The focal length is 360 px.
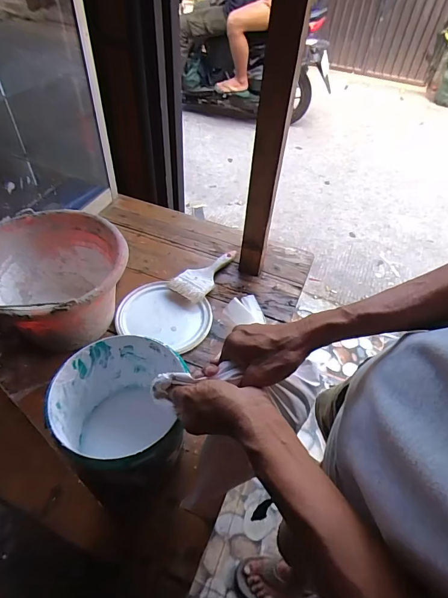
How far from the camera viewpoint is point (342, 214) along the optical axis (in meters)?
2.456

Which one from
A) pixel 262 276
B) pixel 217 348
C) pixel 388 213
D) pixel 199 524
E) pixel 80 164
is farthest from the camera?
pixel 388 213

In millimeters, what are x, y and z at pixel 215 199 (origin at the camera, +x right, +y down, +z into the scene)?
(-57, -694, 2501)

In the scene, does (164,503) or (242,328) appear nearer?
(242,328)

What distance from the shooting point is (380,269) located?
211.4 cm

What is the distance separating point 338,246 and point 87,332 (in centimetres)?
192.7

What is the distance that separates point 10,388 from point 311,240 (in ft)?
6.533

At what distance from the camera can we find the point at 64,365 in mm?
443

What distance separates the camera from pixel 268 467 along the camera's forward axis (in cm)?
29.3

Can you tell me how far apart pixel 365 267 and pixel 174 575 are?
198.0 cm

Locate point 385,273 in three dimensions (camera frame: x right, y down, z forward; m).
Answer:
(0.944, -0.150, 2.093)

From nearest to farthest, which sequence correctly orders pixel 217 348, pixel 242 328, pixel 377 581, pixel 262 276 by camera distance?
pixel 377 581, pixel 242 328, pixel 217 348, pixel 262 276

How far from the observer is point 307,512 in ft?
0.886

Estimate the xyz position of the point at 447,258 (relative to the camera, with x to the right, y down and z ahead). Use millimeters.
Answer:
(1389, -249, 2223)

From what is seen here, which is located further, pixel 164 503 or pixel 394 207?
pixel 394 207

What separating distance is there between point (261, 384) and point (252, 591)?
0.989 metres

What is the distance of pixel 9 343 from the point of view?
2.105 feet

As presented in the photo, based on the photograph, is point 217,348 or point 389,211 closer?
point 217,348

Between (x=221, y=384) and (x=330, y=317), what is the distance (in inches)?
4.94

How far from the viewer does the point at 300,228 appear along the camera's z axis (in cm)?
233.6

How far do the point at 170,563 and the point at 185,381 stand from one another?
0.256 meters

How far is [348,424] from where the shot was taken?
0.335 meters

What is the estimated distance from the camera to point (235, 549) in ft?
3.507
